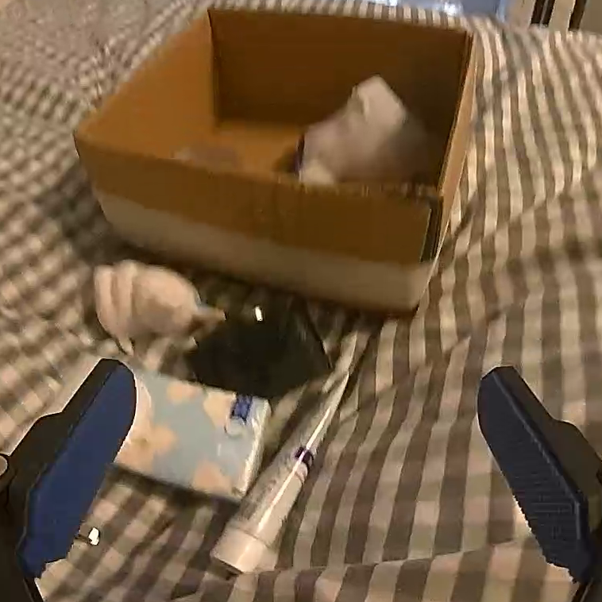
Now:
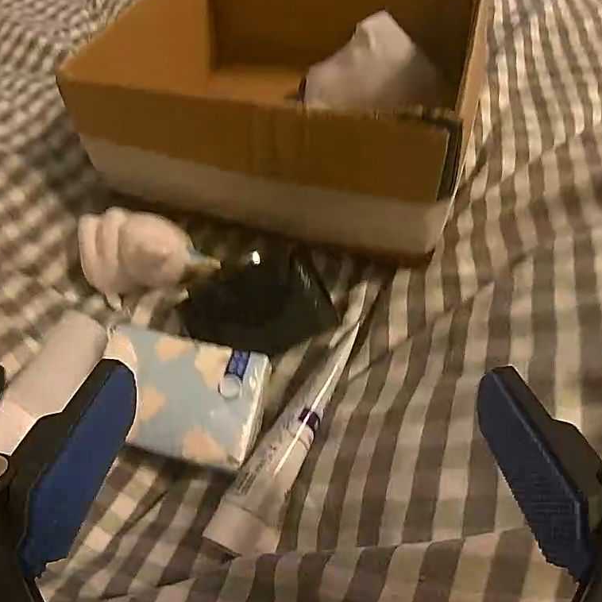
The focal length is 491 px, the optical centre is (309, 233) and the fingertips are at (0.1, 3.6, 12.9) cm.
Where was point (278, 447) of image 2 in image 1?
[276, 481]
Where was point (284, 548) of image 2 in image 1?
[282, 566]
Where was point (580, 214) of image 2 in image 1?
[552, 272]
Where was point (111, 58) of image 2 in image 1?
[123, 119]
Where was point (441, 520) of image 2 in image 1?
[416, 543]
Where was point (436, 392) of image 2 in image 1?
[415, 435]
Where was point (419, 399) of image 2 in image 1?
[400, 440]
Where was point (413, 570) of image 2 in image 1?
[390, 583]
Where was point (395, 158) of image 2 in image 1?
[385, 228]
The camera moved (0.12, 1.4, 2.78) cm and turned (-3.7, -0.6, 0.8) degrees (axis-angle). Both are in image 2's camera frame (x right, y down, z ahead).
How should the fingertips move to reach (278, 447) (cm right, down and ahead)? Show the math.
Match in image 1: (276, 481)
Lens distortion: too large to triangulate
Depth ≈ 17.4 cm
Right of the camera ≈ -1.2 cm
Down from the camera ≈ 8.2 cm
Offset = (right, down, depth) - fingertips = (-1.2, 8.2, 17.4) - (0.1, 3.6, 12.9) = (-1.3, 4.6, 4.5) cm
Between the fingers? no
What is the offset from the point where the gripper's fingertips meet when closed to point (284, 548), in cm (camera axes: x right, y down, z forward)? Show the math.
Match in image 1: (282, 566)
Lens distortion: too large to triangulate
Depth ≈ 15.6 cm
Right of the camera ≈ -0.9 cm
Down from the camera ≈ 11.8 cm
Offset = (right, down, depth) - fingertips = (-0.9, 11.8, 15.6) - (0.1, 3.6, 12.9) = (-1.0, 8.2, 2.7) cm
Between the fingers? no
